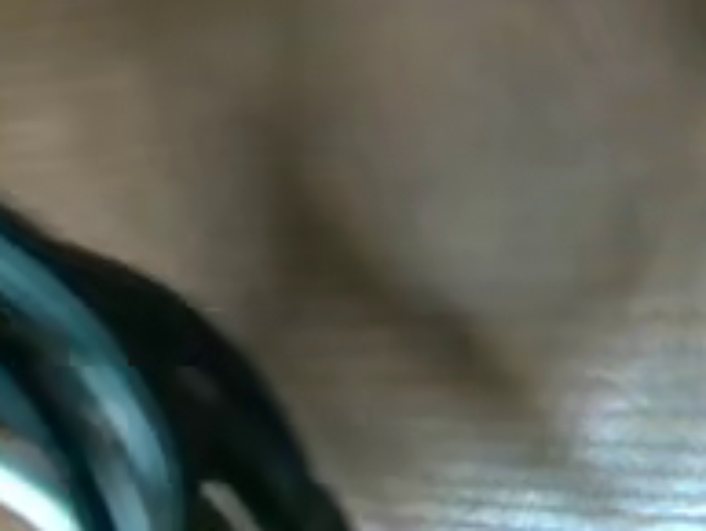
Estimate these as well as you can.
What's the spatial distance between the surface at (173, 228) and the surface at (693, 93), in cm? approximately 10.1 cm
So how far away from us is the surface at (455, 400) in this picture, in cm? approximately 20.7 cm
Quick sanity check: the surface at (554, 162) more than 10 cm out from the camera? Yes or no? yes
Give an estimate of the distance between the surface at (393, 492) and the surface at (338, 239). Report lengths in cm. approximately 4.6 cm
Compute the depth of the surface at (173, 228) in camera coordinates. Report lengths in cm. approximately 23.1 cm
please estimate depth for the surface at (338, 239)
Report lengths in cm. approximately 21.5 cm
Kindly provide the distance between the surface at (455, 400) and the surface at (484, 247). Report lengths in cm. approximately 2.7 cm
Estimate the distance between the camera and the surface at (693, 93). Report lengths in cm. approximately 18.7 cm
